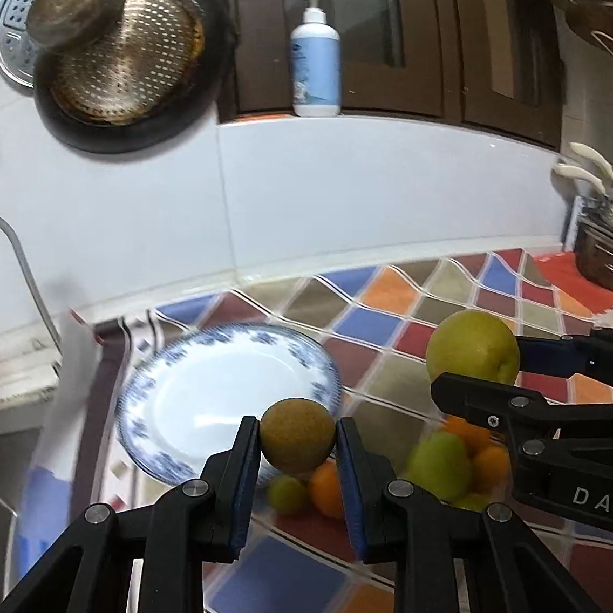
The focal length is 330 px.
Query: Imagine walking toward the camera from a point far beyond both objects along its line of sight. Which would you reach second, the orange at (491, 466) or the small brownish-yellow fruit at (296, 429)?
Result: The small brownish-yellow fruit.
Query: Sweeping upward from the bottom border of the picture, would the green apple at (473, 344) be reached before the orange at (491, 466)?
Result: No.
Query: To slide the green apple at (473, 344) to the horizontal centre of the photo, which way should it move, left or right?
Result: Left.
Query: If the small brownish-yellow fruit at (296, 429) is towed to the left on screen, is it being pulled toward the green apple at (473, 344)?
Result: No.
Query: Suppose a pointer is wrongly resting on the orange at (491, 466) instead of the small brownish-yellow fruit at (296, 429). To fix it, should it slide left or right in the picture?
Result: Left.
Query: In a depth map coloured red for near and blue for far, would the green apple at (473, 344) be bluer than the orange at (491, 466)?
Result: No.
